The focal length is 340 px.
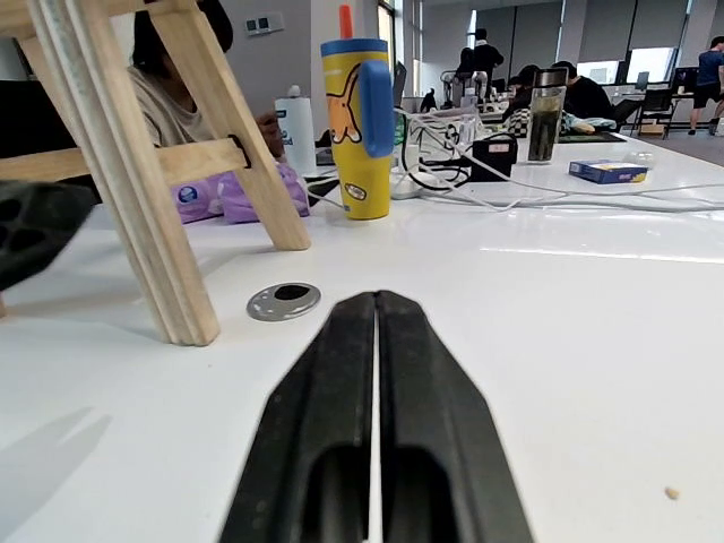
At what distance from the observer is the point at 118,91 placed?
7.23 inches

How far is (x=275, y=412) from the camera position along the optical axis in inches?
2.48

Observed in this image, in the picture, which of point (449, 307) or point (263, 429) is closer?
point (263, 429)

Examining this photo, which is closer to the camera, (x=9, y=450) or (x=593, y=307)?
(x=9, y=450)

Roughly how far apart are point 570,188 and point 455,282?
1.320 ft

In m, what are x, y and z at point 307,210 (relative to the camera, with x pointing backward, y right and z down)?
(-0.523, -0.091, -0.119)

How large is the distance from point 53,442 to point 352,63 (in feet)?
1.40

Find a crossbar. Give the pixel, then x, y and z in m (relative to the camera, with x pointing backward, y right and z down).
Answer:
[169, 162], at (-0.225, -0.130, -0.083)

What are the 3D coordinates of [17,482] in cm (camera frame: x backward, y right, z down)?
(-14.4, -15.1, 8.4)

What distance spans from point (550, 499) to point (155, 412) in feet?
0.61

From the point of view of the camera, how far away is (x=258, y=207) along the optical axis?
34.9cm

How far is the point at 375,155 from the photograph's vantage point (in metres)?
0.42

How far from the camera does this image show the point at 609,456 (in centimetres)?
14.3

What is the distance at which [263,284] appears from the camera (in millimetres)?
314

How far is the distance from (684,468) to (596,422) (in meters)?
0.03

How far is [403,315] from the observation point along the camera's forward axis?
0.268 ft

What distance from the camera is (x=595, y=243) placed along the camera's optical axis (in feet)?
1.14

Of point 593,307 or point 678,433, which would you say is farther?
point 593,307
